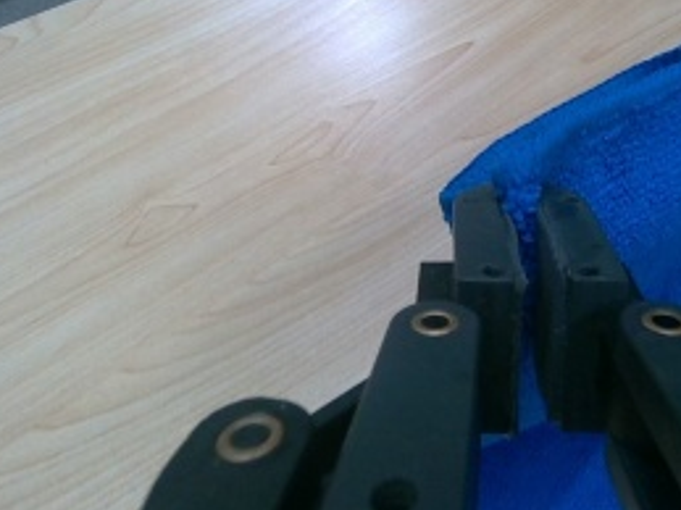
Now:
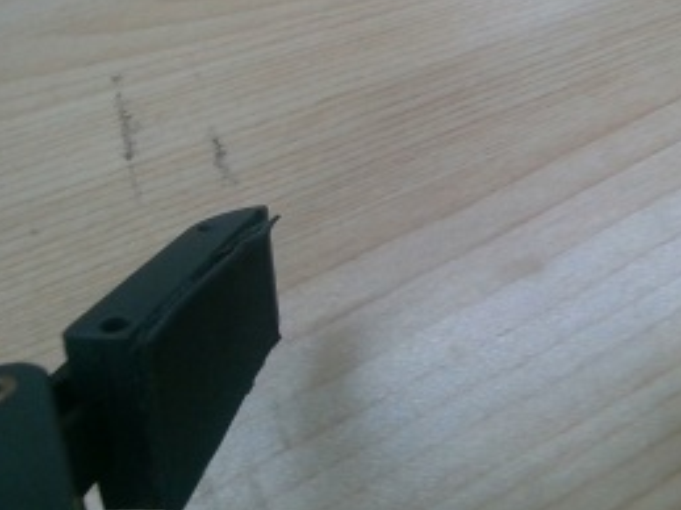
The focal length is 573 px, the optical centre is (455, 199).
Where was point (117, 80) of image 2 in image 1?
out of view
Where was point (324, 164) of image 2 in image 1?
out of view
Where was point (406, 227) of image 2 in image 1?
out of view
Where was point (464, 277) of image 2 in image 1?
out of view
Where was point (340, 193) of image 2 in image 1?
out of view
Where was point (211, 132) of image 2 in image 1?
out of view
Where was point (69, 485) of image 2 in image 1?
on the gripper
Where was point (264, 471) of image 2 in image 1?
out of view
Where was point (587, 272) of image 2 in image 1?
out of view
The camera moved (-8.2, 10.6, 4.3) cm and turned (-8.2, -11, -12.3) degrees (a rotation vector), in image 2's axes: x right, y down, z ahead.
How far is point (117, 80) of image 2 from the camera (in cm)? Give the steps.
Same point in image 1: out of view, so can't triangulate
Depth by eye ≈ 15.4 cm
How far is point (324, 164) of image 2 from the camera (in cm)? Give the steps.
Same point in image 1: out of view, so can't triangulate
Depth by eye ≈ 14.0 cm
